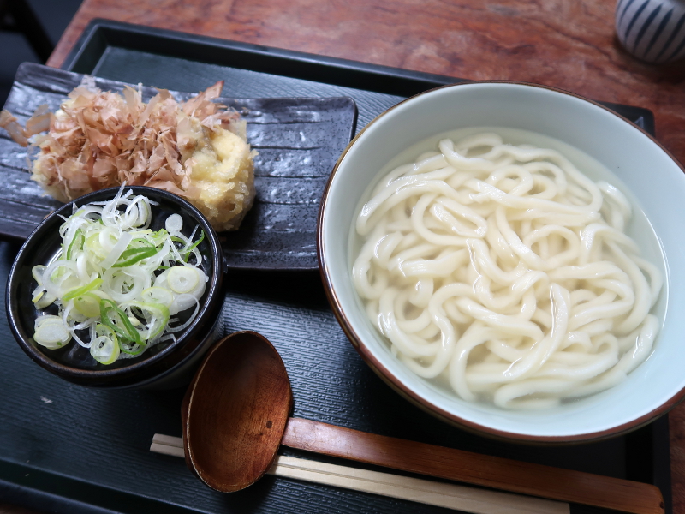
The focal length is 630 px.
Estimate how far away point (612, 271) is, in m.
0.314
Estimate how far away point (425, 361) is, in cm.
30.1
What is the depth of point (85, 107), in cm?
39.4
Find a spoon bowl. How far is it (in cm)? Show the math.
Location: (237, 412)
Edges: (220, 491), (253, 331)
Size in the image = √((253 − 220)² + (491 − 331)²) = 163 px
Real size ≈ 8.0 cm
Depth = focal length × real size ÷ size in the image = 630 × 8.0 ÷ 163 = 30.9 cm
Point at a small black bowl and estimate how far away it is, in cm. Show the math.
Location: (155, 357)
Edges: (8, 306), (222, 302)
Size in the image = √((222 − 8)² + (306 − 302)²) = 214 px
Real size ≈ 10.2 cm
Depth = focal length × real size ÷ size in the image = 630 × 10.2 ÷ 214 = 30.0 cm
